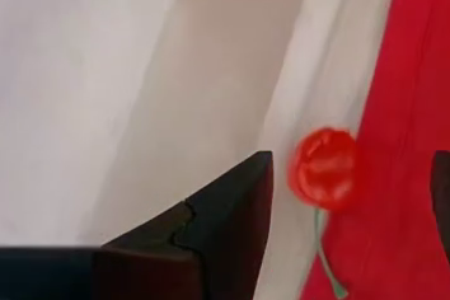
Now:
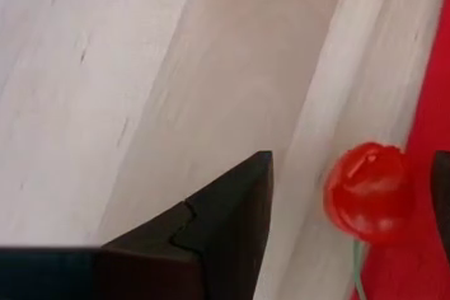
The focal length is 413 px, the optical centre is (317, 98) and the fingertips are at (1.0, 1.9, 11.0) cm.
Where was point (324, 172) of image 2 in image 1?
[287, 154]
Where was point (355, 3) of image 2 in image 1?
[314, 13]
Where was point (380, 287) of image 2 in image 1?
[337, 249]
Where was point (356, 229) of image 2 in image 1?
[314, 199]
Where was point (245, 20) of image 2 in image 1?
[220, 29]
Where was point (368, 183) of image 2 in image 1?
[323, 161]
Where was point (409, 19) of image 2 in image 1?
[360, 26]
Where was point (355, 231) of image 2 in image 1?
[313, 201]
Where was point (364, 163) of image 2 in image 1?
[320, 145]
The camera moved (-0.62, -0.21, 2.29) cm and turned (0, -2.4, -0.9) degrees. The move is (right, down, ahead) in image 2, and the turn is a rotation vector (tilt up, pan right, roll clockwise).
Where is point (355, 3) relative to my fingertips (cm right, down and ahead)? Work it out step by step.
In image 1: (314, 13)
Lens distortion: small
With the camera's turn undone = (314, 13) rotated by (0, 2.4, 0.9) degrees = (333, 13)
Shift in x = 333 - 355 = -22 px
Pixels from centre = 333 - 317 = 16 px
Depth = (focal length * move right - pixels from centre * move ahead) / shift = (413 * (-0.62) - 16 * 2.29) / (-22) = (-256.06 - 36.64) / (-22) = -292.7 / (-22) = 13.3 cm
Right of the camera = (x - centre x) * depth / focal length = (355 - 317) * 13.3 / 413 = 1.2 cm
Down from the camera = (y - centre y) * depth / focal length = (3 - 98) * 13.3 / 413 = -3.1 cm
Offset = (right, down, depth) - fingertips = (1.2, -3.1, 13.3) - (1.0, 1.9, 11.0) = (0.2, -5.0, 2.3) cm
Between the fingers? no
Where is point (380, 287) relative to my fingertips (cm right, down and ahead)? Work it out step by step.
In image 1: (337, 249)
Lens distortion: small
With the camera's turn undone = (337, 249) rotated by (0, 2.4, 0.9) degrees = (352, 250)
Shift in y = 250 - 287 = -37 px
Pixels from centre = 250 - 98 = 152 px
Depth = (focal length * move down - pixels from centre * move ahead) / shift = (413 * (-0.21) - 152 * 2.29) / (-37) = (-86.73 - 348.08) / (-37) = -434.81 / (-37) = 11.8 cm
Right of the camera = (x - centre x) * depth / focal length = (380 - 317) * 11.8 / 413 = 1.8 cm
Down from the camera = (y - centre y) * depth / focal length = (287 - 98) * 11.8 / 413 = 5.4 cm
Offset = (right, down, depth) - fingertips = (1.8, 5.4, 11.8) - (1.0, 1.9, 11.0) = (0.8, 3.5, 0.8) cm
Between the fingers? no
